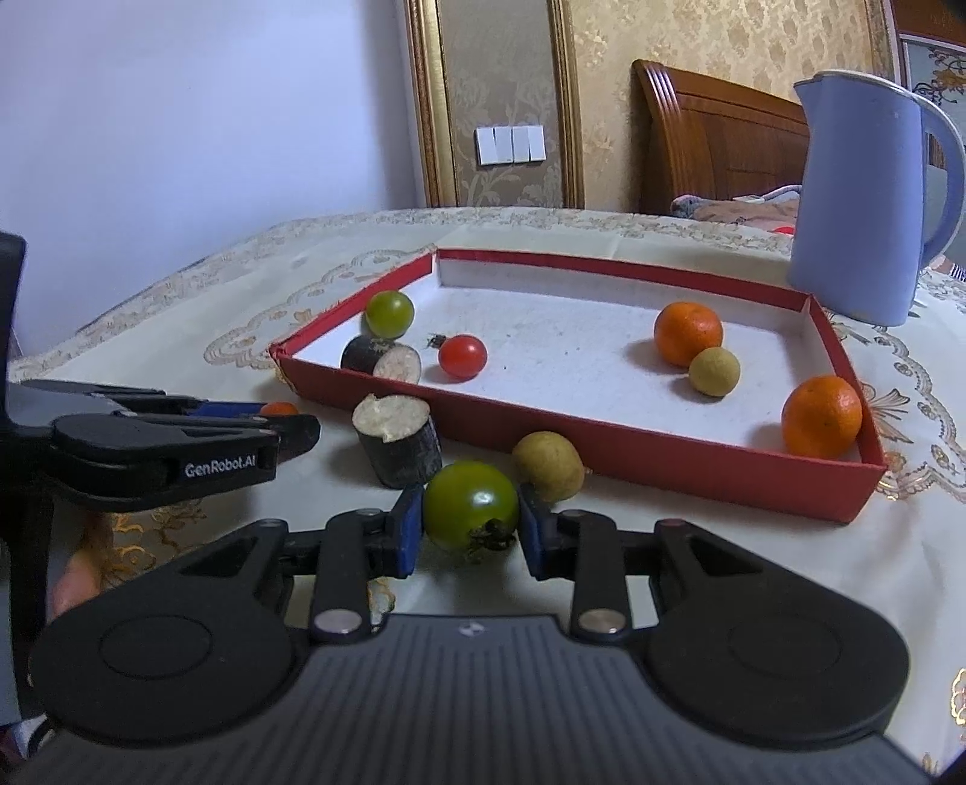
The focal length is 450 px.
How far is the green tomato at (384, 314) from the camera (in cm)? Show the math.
Actual size ≈ 3.4 cm
Edge pixels: (365, 314), (413, 314)
Size in the image = 413 − 365 = 48 px
Depth = focal length × actual size / size in the image = 450 × 3.4 / 48 = 31.9 cm
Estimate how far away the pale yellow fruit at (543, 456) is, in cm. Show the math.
Actual size ≈ 3.0 cm
Edge pixels: (527, 434), (573, 495)
Size in the image = √((573 − 527)² + (495 − 434)²) = 76 px
Depth = focal length × actual size / size in the image = 450 × 3.0 / 76 = 17.8 cm
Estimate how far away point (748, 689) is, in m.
0.037
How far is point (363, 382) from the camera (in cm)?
21.9
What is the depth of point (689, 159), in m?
1.040
